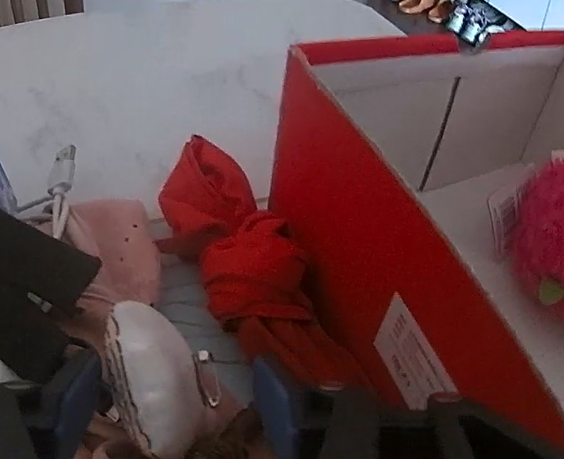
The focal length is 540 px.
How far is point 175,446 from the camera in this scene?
142 mm

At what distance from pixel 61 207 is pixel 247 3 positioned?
33.3 centimetres

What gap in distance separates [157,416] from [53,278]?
0.067 meters

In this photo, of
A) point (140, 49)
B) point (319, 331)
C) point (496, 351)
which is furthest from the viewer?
point (140, 49)

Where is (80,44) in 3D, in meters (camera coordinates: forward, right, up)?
(0.416, -0.168, 0.160)

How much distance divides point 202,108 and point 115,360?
0.243 m

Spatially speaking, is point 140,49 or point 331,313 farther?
point 140,49

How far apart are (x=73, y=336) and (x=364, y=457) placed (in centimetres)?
12.4

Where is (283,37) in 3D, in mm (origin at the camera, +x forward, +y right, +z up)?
(444, 5, 165)

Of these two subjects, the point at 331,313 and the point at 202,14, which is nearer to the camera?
the point at 331,313

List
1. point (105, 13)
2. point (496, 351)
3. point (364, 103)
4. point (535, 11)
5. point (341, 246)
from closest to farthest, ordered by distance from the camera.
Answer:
point (496, 351) < point (341, 246) < point (364, 103) < point (105, 13) < point (535, 11)

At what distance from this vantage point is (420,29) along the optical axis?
2210mm

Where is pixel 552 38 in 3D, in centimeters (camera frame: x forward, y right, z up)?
(27.9, 16.7, 11.2)

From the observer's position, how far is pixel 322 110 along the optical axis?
18.9 centimetres

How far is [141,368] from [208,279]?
8.0 cm

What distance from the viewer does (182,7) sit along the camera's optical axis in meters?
0.476

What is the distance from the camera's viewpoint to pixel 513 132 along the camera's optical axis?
0.322 metres

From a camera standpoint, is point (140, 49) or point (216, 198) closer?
point (216, 198)

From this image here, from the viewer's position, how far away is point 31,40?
16.52 inches

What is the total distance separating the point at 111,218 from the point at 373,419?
0.635ft

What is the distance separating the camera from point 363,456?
7.8cm

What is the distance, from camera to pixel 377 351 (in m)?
0.189

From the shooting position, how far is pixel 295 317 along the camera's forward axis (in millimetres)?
214
